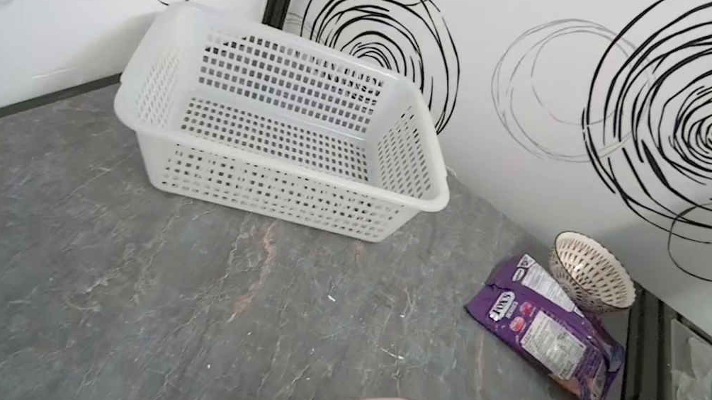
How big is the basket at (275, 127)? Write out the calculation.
Real size ≈ 35.1 cm
Opposite edges: (121, 79), (446, 180)
Size in the image = √((446 - 121)² + (180 - 79)²) = 340 px
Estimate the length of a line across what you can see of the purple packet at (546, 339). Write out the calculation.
Real size ≈ 8.6 cm
Opposite edges: (530, 361), (574, 304)
Size in the image = √((574 - 530)² + (361 - 304)²) = 72 px
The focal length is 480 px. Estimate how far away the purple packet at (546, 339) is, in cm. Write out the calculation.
Depth = focal length × real size / size in the image = 480 × 8.6 / 72 = 57.3 cm
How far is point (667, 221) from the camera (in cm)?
67.5
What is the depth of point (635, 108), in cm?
64.4
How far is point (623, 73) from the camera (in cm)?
63.6
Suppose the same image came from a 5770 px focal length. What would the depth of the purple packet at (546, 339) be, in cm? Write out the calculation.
Depth = focal length × real size / size in the image = 5770 × 8.6 / 72 = 689.2 cm
